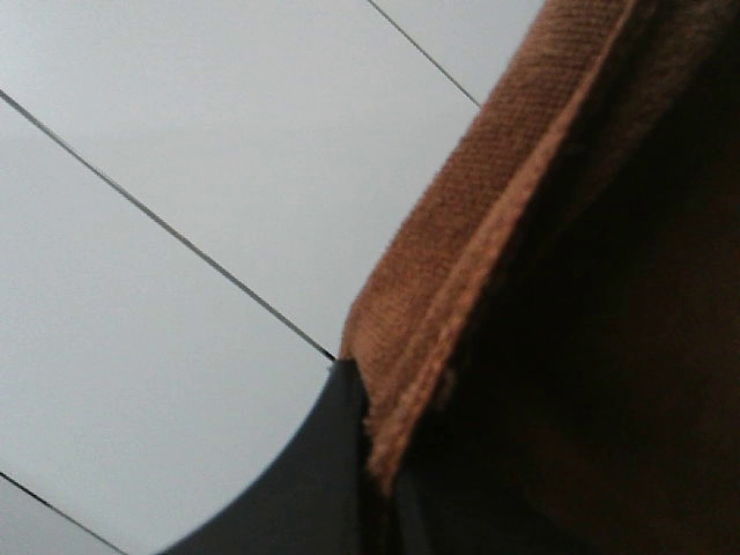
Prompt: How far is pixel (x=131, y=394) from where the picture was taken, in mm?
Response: About 584 mm.

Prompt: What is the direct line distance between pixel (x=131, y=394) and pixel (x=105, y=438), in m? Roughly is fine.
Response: Roughly 0.06 m.

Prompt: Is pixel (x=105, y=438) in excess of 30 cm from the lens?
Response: yes

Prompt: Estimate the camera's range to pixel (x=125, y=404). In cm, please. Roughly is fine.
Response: Roughly 59 cm from the viewpoint.

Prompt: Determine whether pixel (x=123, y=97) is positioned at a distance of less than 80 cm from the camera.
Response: yes

